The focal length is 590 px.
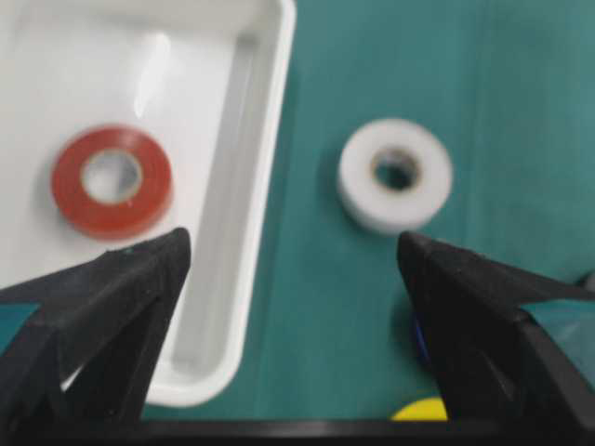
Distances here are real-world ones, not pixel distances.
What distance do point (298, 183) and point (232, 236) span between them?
0.07 meters

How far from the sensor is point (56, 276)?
0.12 metres

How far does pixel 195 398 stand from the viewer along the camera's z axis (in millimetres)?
308

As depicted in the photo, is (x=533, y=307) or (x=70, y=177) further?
(x=70, y=177)

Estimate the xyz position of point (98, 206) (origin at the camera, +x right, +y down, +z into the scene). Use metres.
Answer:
(-0.117, -0.007, 0.362)

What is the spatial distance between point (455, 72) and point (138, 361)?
390mm

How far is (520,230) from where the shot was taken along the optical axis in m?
0.41

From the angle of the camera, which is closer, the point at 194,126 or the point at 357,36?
the point at 194,126

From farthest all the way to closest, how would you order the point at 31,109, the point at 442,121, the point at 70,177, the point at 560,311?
the point at 442,121 > the point at 31,109 > the point at 70,177 > the point at 560,311

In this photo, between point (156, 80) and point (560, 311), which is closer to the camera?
point (560, 311)

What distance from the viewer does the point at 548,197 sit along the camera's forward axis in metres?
0.42

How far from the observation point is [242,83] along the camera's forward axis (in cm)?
43.0

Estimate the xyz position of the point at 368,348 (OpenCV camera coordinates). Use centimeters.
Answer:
(5.0, 8.1, 36.9)

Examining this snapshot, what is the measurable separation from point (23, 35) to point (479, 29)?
1.141 feet

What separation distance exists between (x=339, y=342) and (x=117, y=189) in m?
0.17

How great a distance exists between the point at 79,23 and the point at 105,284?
37.7cm

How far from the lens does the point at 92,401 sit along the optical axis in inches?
4.87

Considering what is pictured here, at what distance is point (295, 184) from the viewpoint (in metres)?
0.41

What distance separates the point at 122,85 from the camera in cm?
41.9

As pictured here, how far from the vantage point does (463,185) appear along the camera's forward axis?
420 mm

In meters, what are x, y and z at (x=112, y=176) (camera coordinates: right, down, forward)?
(-0.116, -0.028, 0.390)

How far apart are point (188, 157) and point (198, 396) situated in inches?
6.56

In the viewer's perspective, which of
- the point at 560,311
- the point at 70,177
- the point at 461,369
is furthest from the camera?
the point at 70,177
